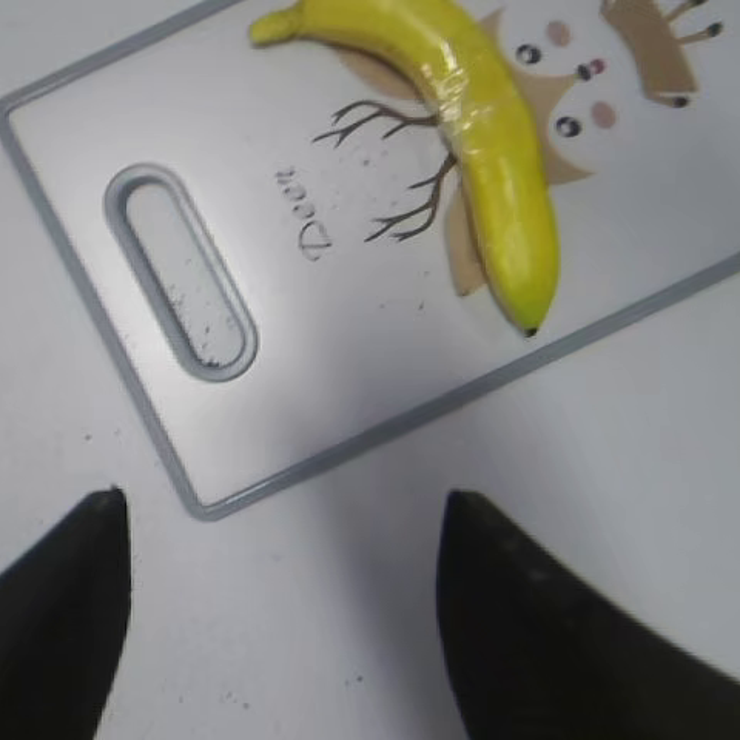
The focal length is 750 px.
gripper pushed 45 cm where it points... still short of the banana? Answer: No.
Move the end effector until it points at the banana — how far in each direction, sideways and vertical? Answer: 6.3 cm to the right and 8.1 cm up.
